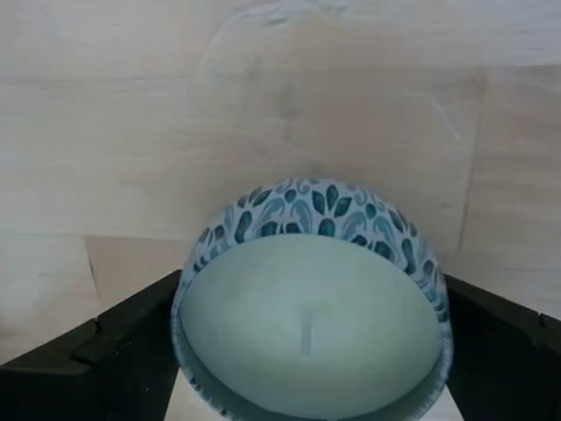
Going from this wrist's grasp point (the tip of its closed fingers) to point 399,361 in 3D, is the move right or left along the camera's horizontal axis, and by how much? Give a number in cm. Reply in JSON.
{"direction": "right", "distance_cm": 2.2}

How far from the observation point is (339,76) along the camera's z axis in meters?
0.094

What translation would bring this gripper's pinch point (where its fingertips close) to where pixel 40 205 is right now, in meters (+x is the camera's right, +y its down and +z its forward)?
(-0.087, -0.022, 0.014)

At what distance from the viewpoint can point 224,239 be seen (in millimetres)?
77

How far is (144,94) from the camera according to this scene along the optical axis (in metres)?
0.104

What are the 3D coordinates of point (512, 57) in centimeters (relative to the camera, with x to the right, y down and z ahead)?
(5.2, -3.4, 8.6)

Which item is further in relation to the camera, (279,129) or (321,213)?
(279,129)

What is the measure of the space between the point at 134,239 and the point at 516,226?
11.1cm

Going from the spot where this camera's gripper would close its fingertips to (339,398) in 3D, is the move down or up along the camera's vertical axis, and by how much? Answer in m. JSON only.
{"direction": "down", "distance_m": 0.027}

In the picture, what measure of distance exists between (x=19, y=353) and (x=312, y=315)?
0.139 m

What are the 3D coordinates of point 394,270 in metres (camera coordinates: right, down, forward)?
(0.024, 0.013, 0.080)

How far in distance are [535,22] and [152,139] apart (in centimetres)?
9.7

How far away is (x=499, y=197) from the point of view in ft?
0.321

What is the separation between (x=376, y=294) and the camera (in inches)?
3.28

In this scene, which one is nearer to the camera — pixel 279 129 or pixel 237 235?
pixel 237 235

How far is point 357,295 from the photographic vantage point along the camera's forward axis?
84 mm

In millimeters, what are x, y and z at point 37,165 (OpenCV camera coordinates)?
(-78, -14, 118)

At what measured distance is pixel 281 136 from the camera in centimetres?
10.2

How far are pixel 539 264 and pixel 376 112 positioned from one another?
0.060 meters

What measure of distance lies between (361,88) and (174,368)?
0.271 feet

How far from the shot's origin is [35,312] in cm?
14.2

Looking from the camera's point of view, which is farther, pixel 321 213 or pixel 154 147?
pixel 154 147

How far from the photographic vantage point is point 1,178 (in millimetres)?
122

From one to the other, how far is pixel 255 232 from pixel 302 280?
0.72 inches

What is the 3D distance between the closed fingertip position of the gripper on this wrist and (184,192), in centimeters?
4.3
